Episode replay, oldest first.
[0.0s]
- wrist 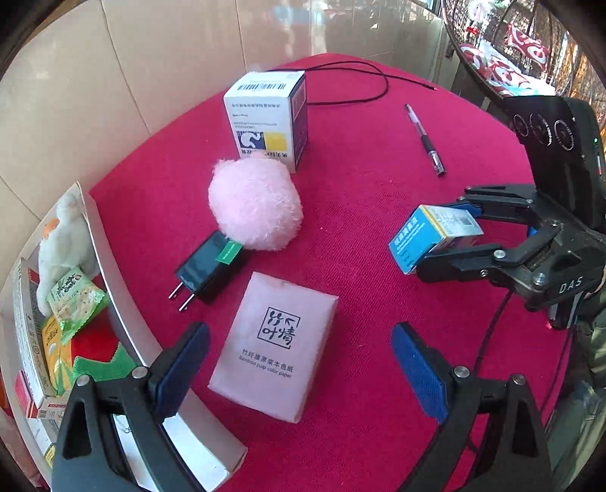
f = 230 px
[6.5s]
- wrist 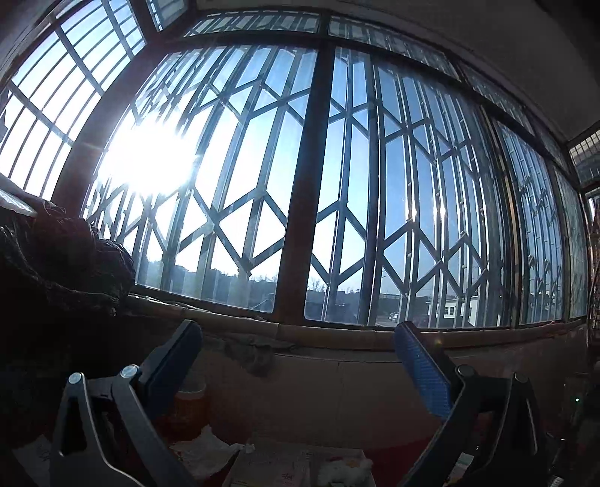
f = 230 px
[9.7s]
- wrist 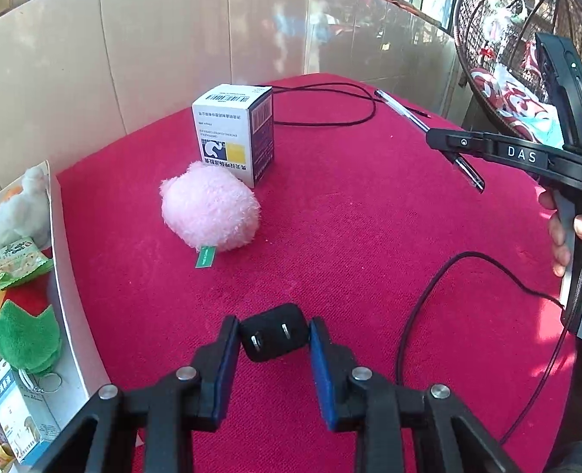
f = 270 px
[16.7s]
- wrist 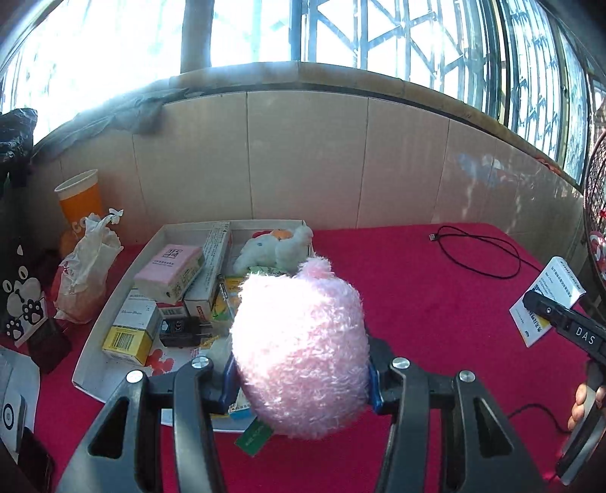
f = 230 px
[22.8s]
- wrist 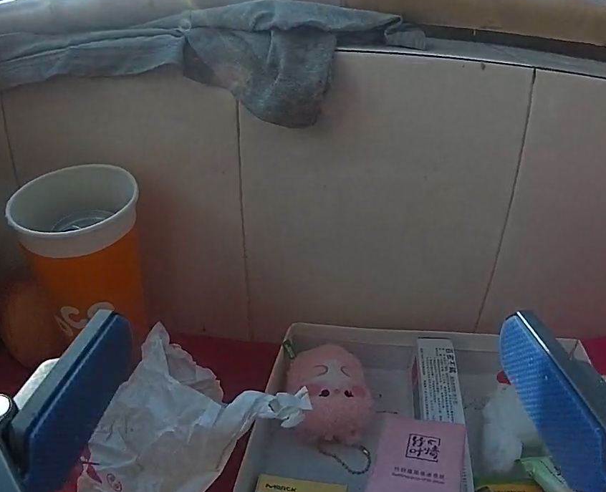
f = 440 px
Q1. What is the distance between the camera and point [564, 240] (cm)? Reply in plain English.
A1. Roughly 31.5 centimeters from the viewpoint.

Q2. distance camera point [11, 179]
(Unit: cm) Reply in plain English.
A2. Close to 30.9 centimeters.

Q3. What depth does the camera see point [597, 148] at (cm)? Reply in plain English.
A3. Somewhere near 27.2 centimeters.

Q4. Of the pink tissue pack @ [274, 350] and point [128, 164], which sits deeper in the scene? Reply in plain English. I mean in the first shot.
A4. Point [128, 164] is further.

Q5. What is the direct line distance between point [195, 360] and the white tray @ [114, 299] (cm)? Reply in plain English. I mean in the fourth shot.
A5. Roughly 23.6 centimeters in a straight line.

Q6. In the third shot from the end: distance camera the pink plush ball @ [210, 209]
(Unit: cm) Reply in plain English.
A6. Maybe 16.2 centimeters.

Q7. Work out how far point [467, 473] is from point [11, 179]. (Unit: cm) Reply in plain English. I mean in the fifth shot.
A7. It's about 39.8 centimeters.

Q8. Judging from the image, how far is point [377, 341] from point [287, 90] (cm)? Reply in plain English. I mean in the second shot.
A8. Close to 94.9 centimeters.

